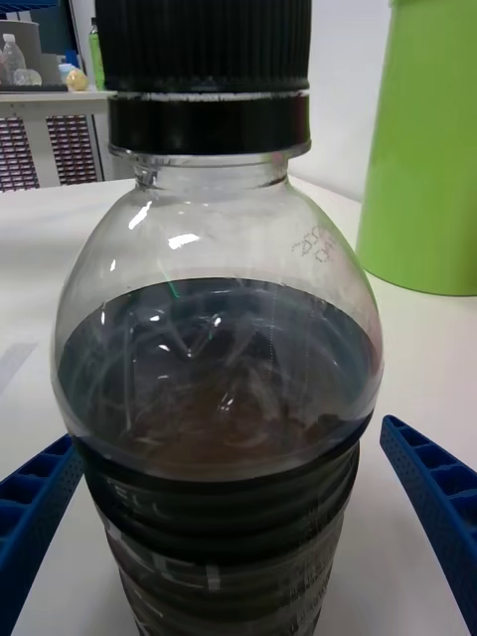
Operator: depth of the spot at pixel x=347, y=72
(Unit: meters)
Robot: 0.562 meters
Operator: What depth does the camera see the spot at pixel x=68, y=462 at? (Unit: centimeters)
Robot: 12.3 centimeters
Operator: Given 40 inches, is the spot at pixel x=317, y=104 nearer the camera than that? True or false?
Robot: true
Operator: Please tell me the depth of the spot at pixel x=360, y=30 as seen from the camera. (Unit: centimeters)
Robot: 52.4 centimeters
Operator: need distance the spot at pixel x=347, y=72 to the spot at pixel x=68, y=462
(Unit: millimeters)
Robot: 637 millimeters
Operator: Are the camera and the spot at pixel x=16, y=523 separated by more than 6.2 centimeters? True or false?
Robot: true
